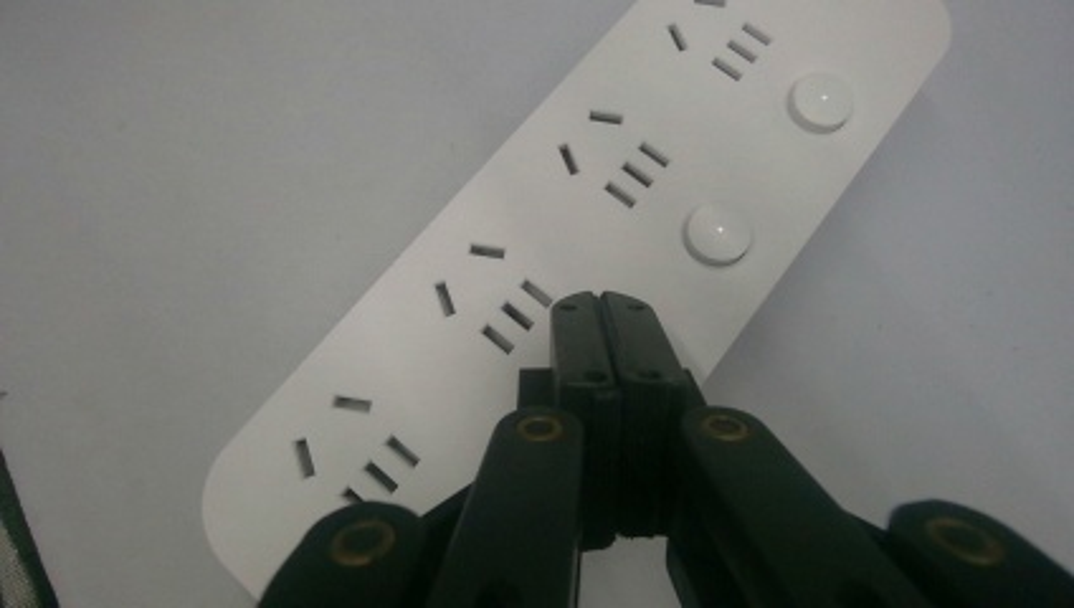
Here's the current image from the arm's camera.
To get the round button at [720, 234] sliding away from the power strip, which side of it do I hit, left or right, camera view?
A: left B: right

A: left

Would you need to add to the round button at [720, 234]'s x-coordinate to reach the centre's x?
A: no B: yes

A: no

